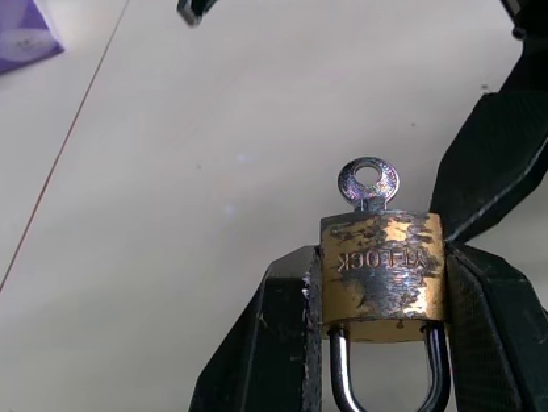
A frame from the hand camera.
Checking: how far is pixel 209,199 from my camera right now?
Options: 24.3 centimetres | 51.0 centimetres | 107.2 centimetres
24.3 centimetres
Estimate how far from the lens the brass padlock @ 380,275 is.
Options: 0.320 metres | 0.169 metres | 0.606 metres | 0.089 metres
0.089 metres
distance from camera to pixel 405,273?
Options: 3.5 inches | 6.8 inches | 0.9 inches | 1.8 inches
3.5 inches
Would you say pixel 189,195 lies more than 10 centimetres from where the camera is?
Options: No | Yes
Yes
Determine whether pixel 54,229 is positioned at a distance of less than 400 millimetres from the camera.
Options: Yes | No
Yes
